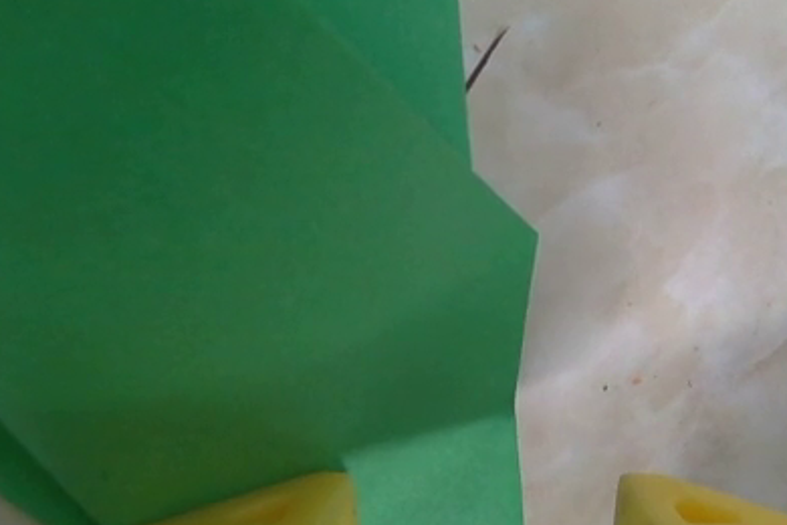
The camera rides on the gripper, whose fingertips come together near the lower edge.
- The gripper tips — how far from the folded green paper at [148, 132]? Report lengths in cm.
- 5.8 centimetres
